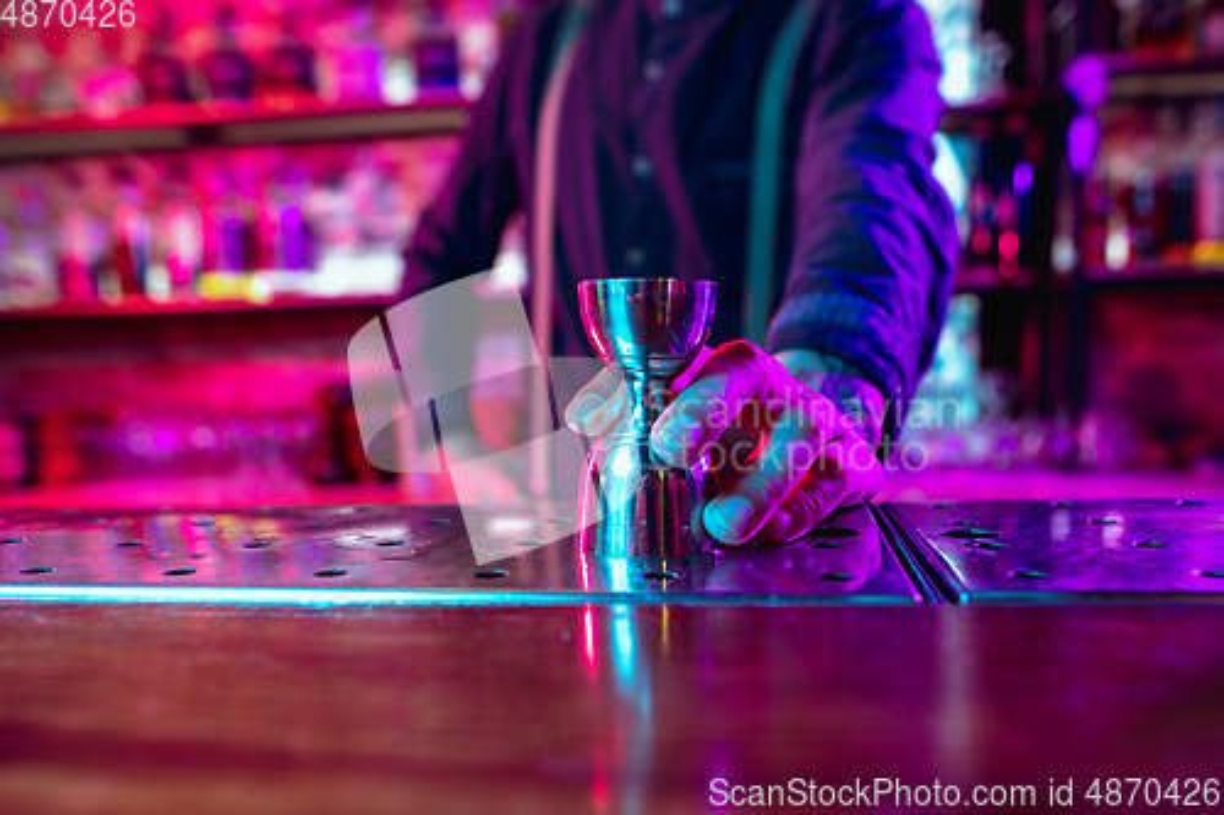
Input: Please give distance of the spot at x=679, y=478 from the spot at x=620, y=468. Answer in inches.
Output: 0.9 inches
Input: What's the depth to the metal jigger seen at x=623, y=454 in inches?
Output: 19.8 inches
Input: Work out whether the spot at x=674, y=341 or the spot at x=892, y=184 is the more distant one.
Output: the spot at x=892, y=184
Input: Please report the distance between the lens and the spot at x=620, y=468. Answer in inches.
Output: 19.7 inches
